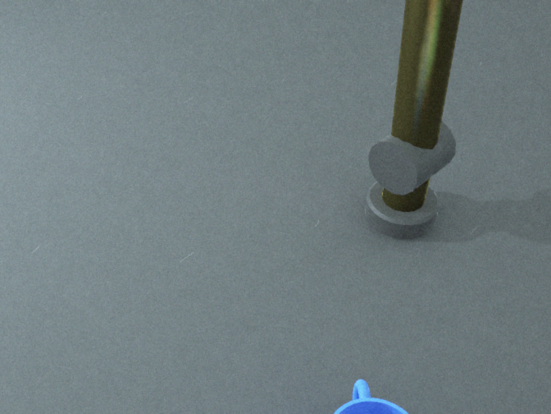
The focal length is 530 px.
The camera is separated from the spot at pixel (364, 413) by 46.3 centimeters.
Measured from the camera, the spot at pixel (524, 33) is 116.0 centimeters away.
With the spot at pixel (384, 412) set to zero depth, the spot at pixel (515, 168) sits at 37.6 centimeters.
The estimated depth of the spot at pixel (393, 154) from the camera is 65.1 centimeters.
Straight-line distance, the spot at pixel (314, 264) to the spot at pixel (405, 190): 15.0 centimeters.
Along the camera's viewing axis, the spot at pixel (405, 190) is 66.6 centimeters out.
